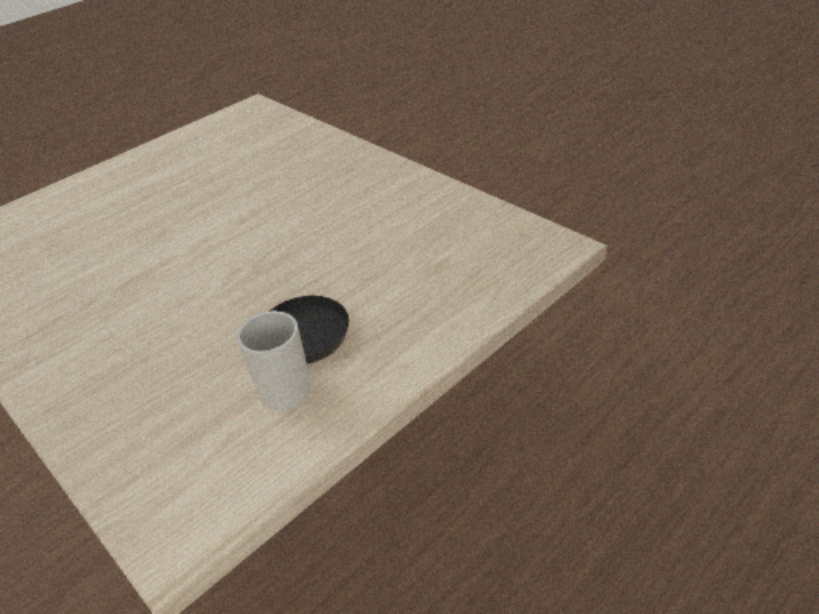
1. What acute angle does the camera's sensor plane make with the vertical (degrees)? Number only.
41
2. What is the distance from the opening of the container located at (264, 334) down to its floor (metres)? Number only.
0.095
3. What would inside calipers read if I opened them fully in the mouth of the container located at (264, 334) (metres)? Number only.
0.060
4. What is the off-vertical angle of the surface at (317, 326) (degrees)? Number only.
90
